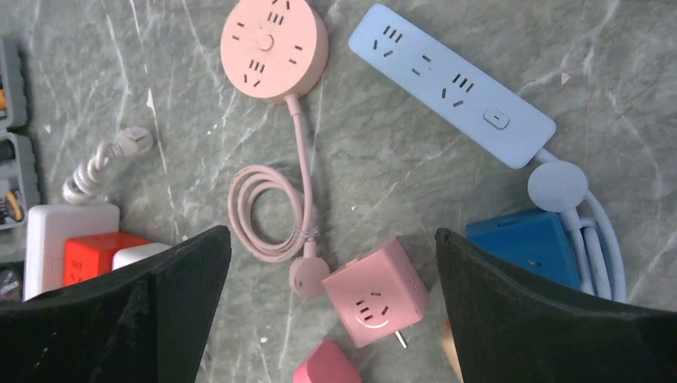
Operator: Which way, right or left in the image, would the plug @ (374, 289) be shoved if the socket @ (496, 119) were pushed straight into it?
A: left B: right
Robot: A
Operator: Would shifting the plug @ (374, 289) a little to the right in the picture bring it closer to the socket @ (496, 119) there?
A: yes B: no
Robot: A
